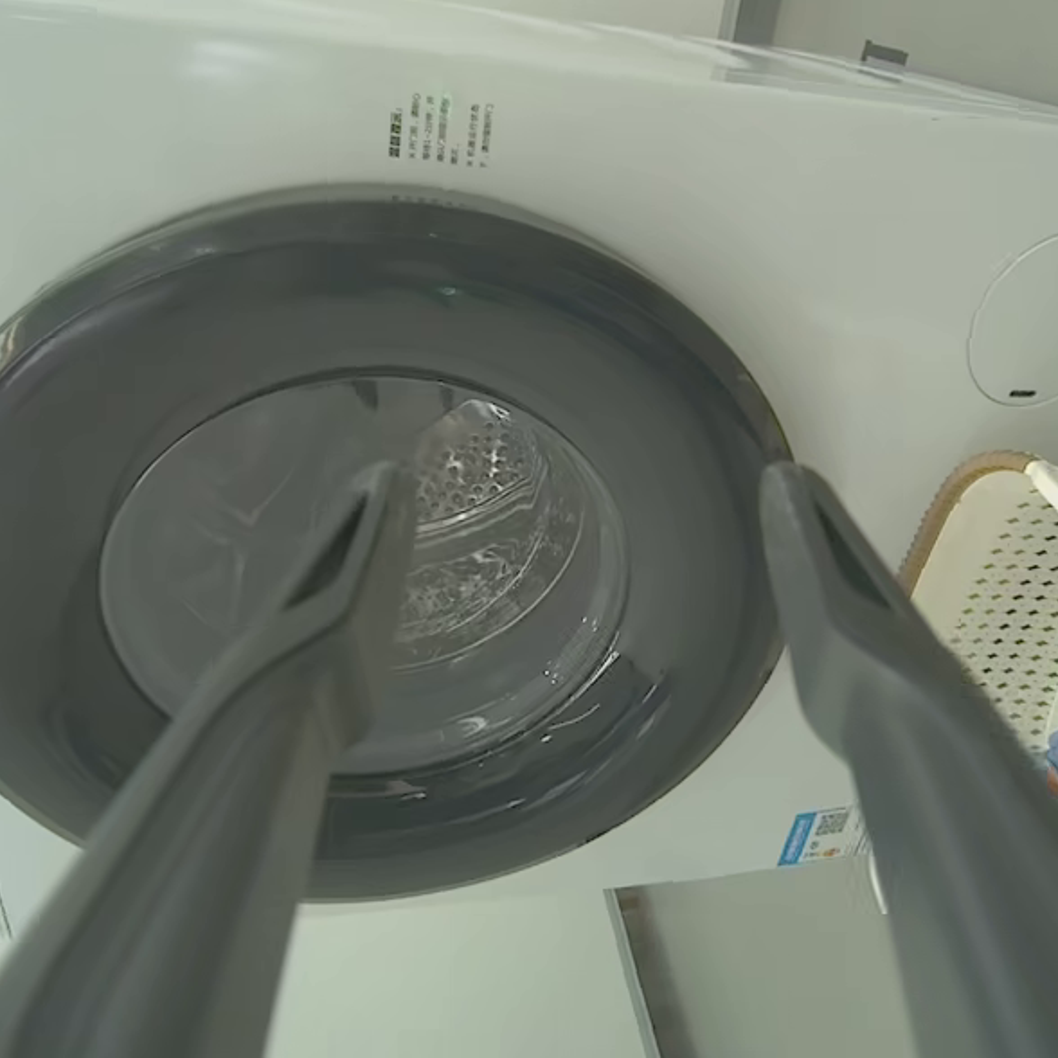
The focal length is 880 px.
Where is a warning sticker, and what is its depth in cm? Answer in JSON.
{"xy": [441, 128], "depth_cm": 40.0}
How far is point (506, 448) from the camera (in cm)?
51.6
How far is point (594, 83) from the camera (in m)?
0.402
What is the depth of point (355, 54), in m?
0.379
